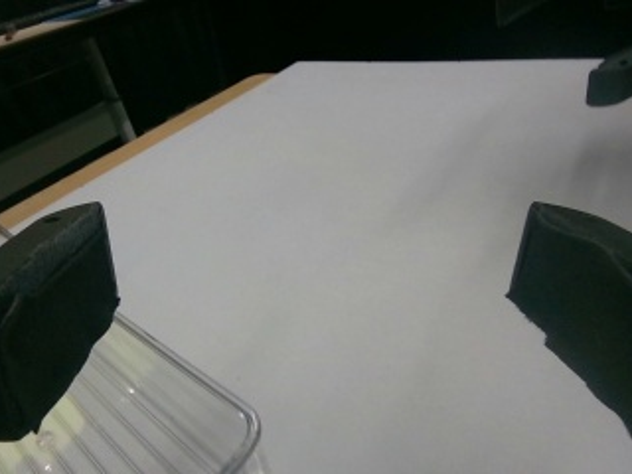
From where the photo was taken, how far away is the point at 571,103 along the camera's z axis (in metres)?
0.42

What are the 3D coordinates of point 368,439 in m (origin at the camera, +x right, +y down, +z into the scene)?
(0.022, 0.087, 0.186)

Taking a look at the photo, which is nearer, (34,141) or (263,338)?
(263,338)

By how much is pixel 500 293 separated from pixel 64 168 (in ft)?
6.04

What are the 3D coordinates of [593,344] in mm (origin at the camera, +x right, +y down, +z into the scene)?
(47, 18, 77)

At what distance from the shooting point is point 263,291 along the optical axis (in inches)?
10.63

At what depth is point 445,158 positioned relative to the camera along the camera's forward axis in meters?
0.37

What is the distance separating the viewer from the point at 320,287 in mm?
266

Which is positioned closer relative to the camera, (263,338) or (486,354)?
(486,354)

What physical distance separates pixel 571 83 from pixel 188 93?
2.38 m

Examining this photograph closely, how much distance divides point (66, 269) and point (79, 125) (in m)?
1.90

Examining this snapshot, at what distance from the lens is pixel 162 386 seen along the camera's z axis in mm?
220

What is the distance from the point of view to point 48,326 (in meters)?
0.07

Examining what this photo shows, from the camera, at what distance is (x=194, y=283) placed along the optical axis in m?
0.28

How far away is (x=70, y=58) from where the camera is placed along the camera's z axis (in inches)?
67.70

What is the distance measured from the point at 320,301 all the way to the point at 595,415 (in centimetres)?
13.8

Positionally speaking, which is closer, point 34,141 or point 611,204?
point 611,204

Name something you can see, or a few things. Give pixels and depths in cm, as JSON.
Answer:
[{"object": "tray", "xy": [160, 395], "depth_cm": 21.6}]
